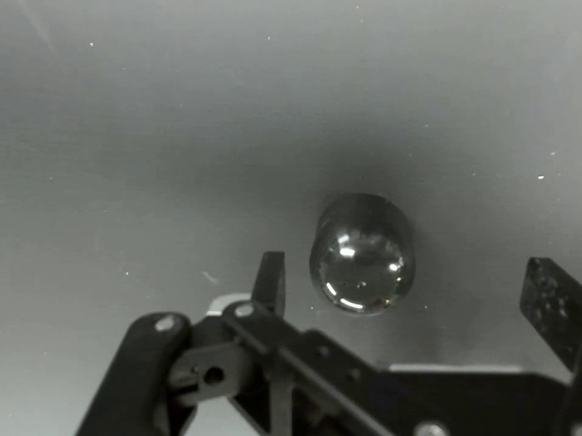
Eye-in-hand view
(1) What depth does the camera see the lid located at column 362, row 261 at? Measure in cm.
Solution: About 19.9 cm.
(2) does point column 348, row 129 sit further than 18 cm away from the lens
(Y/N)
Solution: Y.
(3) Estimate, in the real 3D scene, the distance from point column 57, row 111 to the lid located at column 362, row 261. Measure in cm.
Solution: About 18.3 cm.
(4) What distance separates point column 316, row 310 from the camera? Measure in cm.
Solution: About 27.1 cm.
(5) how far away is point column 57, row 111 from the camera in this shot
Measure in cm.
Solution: About 25.0 cm.
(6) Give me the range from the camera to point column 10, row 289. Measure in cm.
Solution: About 30.2 cm.
